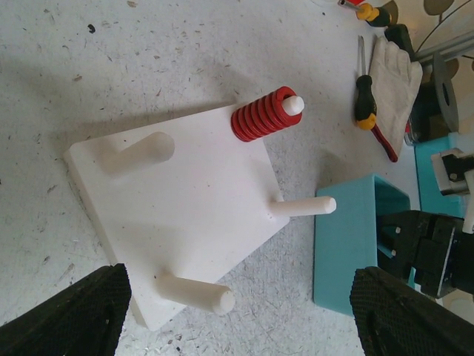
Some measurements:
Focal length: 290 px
- What's the approach distance from the fingertips to the teal bin seen at x=346, y=233 (centimeters)?
= 17.6
- What left-right shift would put the TCP in line with the red spring (centimeters)? Use signs: + is right.
= +1.4
- how much to nudge the hand left or right for the teal bin seen at x=346, y=233
Answer in centimeters. Use signs: + is right.
= +10.5
- How far does the TCP still need to travel forward to reach the level of the white peg stand seen at x=181, y=208 (centimeters)?
= 9.8
- What is the lateral distance, with direction, from the gripper tips to the white peg stand seen at x=181, y=208 (centimeters)? Positive means right.
= -4.3
- What is the forward (approach-axis) distance from the jaw tips to the red spring (centimeters)?
= 14.6
